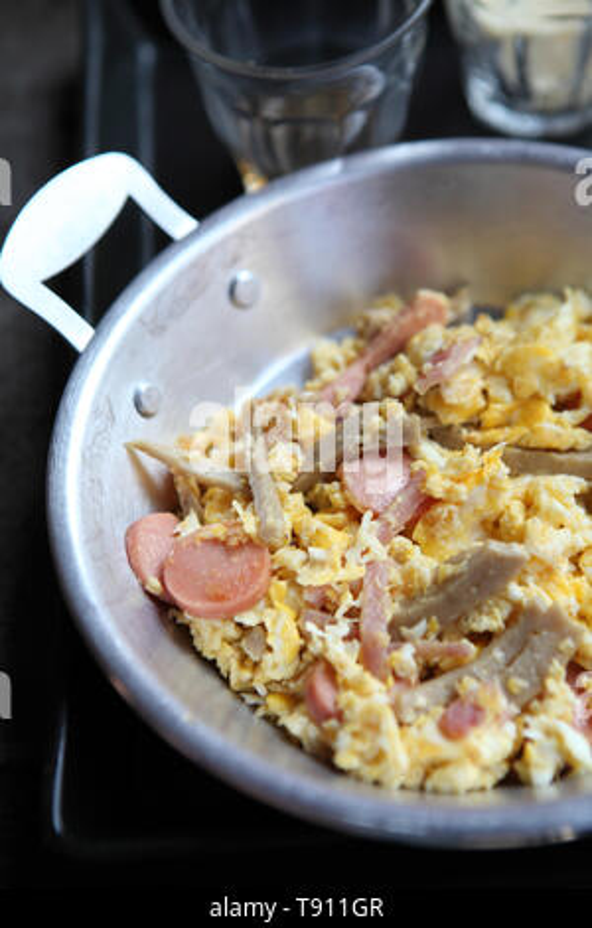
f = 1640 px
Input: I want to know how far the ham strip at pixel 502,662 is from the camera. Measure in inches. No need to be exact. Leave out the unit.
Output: 15
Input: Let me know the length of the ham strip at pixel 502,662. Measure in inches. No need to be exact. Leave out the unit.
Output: 2
